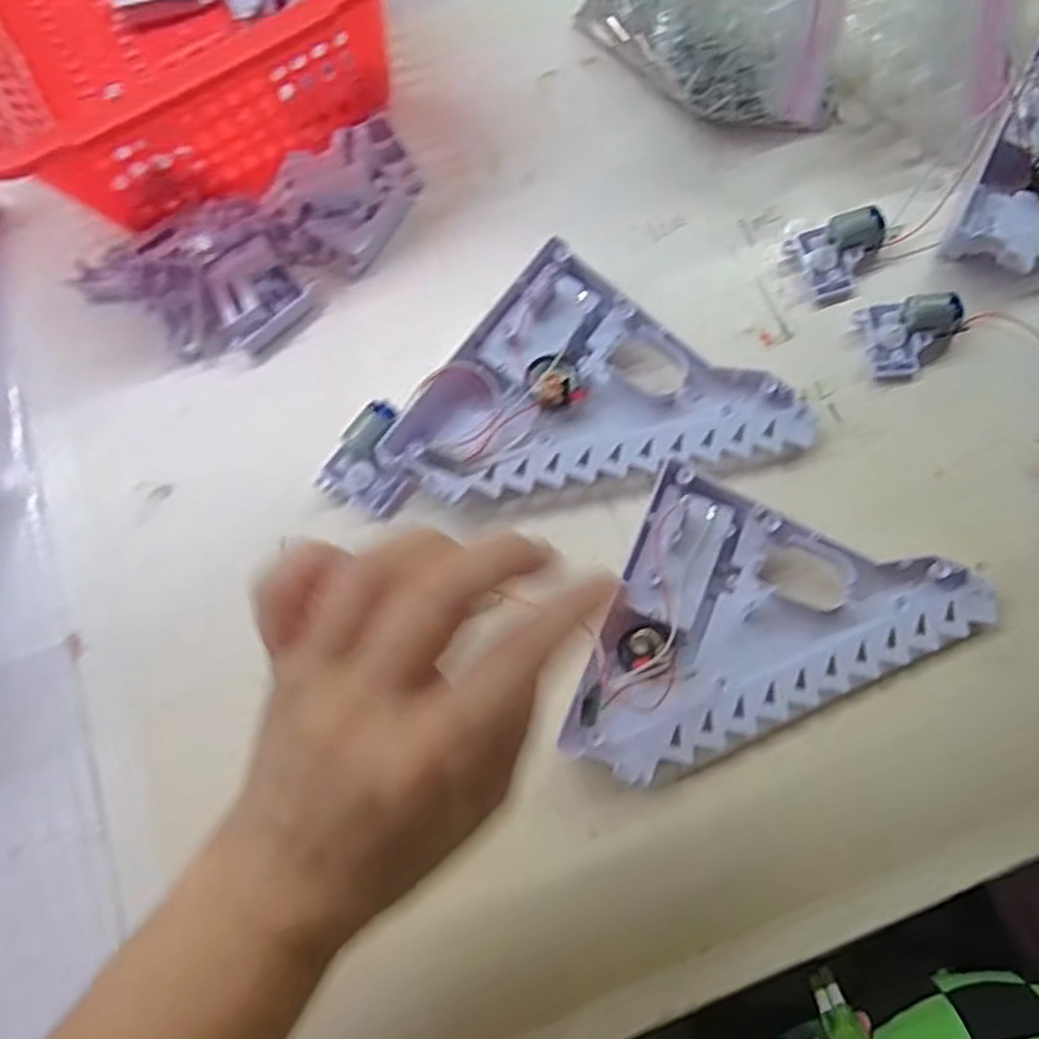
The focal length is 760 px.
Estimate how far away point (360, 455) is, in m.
0.356
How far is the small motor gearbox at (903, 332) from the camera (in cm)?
37.4
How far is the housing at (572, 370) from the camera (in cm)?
36.2
